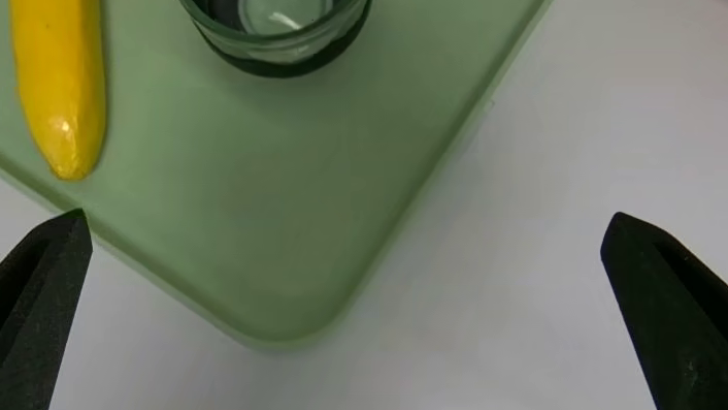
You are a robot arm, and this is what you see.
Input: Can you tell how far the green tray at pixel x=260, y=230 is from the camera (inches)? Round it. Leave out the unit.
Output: 11
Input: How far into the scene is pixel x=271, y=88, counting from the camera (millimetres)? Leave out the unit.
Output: 294
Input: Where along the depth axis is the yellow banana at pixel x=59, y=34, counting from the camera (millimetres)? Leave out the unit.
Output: 260
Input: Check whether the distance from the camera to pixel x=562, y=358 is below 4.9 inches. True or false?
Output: False
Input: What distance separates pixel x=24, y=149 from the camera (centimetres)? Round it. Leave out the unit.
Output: 29
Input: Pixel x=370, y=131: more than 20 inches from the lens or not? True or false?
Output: False
